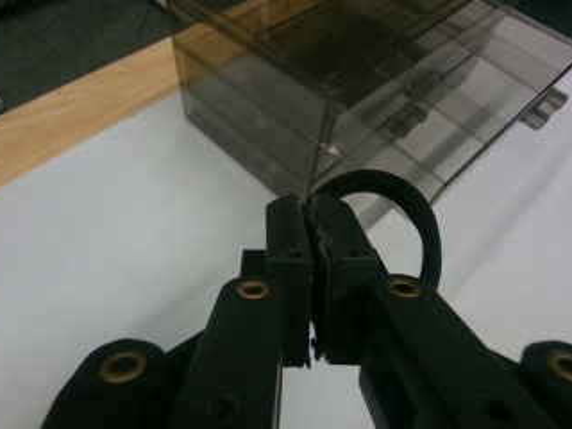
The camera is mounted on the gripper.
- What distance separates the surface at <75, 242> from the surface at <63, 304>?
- approx. 4.3cm
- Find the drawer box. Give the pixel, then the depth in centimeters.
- <388, 81>, 22.6cm
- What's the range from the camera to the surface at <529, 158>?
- approx. 32.5cm
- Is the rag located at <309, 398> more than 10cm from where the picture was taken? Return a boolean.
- No rag in view, so I can't say.
